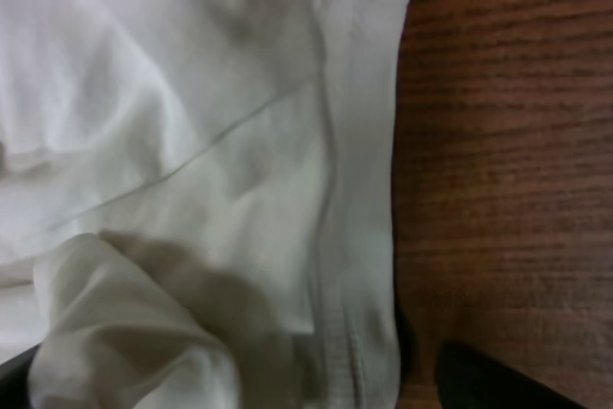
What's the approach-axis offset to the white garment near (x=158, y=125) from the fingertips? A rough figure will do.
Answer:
Approx. 3 centimeters
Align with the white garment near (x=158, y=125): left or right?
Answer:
Left
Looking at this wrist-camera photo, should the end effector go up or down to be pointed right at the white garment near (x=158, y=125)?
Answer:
Up
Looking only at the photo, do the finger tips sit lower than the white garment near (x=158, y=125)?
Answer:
Yes
